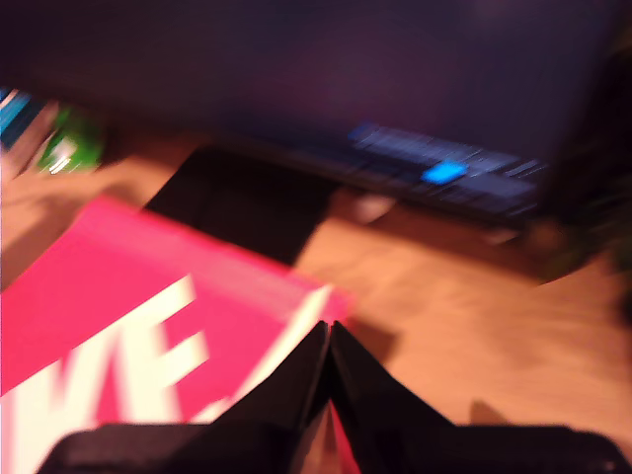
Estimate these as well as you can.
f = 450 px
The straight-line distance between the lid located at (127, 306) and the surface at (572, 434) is 11.2 in.
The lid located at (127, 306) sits 11.5 in from the camera.
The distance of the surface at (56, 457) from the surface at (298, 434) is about 1.5 in.
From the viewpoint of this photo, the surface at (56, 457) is 2.1 in away.
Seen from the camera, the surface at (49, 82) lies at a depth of 15.6 in.
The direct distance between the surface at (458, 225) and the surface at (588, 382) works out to 7.2 in.
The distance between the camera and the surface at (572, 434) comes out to 2.2 in.
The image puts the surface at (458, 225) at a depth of 18.6 in.
